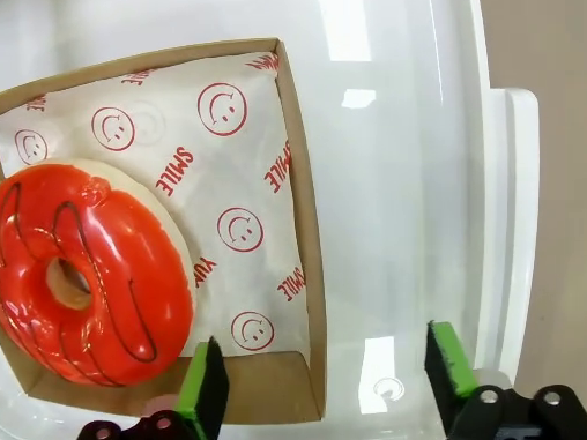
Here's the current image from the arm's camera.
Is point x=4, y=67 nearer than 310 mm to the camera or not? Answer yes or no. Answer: yes
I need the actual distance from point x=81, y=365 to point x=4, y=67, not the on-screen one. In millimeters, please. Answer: 128 mm
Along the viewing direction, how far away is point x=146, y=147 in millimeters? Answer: 146 mm
